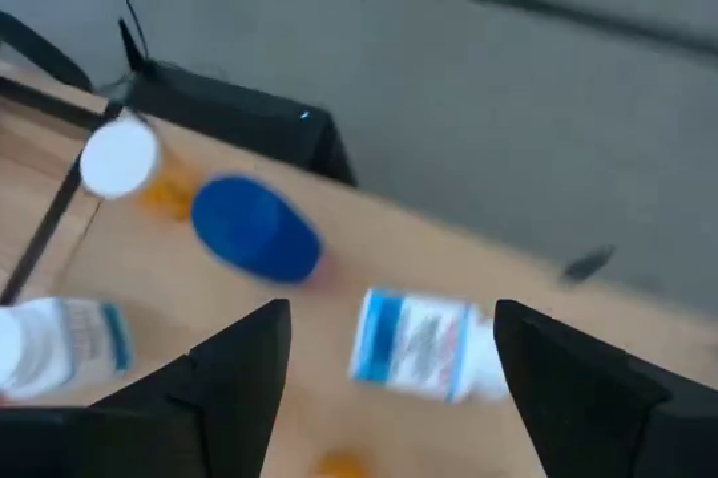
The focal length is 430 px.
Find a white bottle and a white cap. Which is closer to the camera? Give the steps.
White bottle: pixel (45, 345), depth: about 21.0 cm
White cap: pixel (119, 158), depth: about 23.9 cm
Comparison: 21.0 < 23.9
Answer: white bottle
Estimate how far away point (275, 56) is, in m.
1.488
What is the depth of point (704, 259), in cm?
116.5
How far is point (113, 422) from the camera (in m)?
0.041
